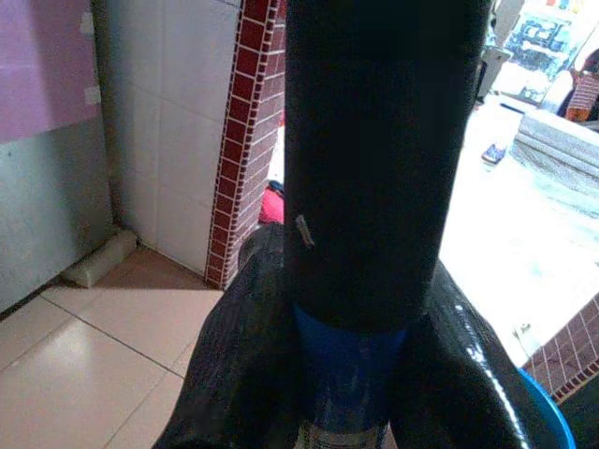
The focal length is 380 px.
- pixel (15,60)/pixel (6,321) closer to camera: pixel (15,60)
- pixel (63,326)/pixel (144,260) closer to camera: pixel (63,326)
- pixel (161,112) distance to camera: 36.3 inches
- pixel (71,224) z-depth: 35.7 inches
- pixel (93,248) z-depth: 39.7 inches
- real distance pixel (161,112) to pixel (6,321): 24.3 inches
